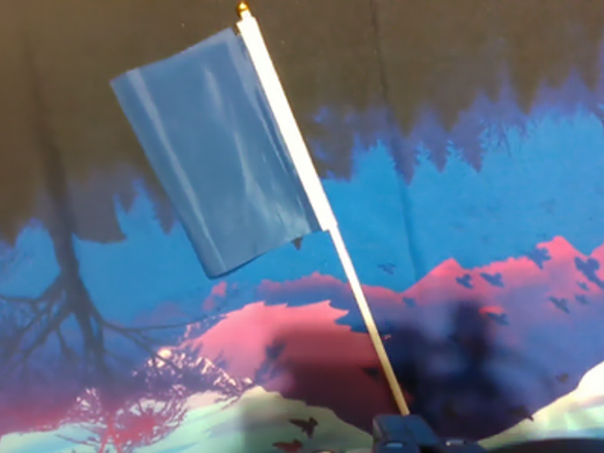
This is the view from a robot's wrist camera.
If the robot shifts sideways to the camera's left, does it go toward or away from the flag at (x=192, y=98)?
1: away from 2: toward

2: toward

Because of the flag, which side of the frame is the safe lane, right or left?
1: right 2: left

1: right

